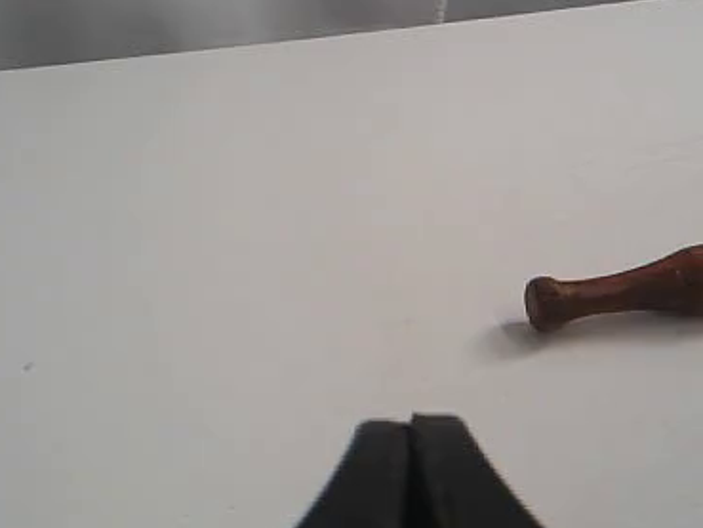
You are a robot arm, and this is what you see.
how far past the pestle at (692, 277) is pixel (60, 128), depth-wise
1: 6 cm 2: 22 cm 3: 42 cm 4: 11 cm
2
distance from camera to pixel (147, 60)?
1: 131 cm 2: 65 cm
2
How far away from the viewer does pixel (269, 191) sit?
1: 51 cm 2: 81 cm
1
